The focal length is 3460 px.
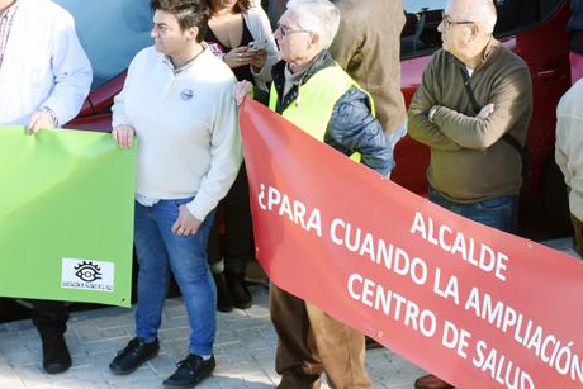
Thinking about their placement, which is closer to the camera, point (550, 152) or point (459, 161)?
point (459, 161)

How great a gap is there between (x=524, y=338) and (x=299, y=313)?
205 centimetres

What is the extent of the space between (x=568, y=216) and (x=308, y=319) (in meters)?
3.09

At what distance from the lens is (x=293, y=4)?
13.6 m

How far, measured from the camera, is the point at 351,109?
13615 mm

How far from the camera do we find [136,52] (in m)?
16.0

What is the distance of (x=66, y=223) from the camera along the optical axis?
47.7ft

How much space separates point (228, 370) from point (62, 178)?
143 cm

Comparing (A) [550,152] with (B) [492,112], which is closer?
(B) [492,112]

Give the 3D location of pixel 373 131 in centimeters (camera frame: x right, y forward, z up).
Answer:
(32, 1369, 25)

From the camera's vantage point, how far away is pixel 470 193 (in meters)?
14.4

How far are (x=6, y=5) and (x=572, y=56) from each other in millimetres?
2992

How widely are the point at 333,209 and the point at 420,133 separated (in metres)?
0.74

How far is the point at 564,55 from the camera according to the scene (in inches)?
655

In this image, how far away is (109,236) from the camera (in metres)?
14.5

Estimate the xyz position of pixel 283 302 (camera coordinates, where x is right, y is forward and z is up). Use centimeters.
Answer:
(-3, 1447, -45)

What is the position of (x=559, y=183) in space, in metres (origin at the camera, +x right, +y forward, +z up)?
(1.31, 16.90, 0.06)

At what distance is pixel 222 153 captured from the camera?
1422cm

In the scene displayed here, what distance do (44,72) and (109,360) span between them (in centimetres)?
152

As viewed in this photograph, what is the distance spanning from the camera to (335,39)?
1459 cm
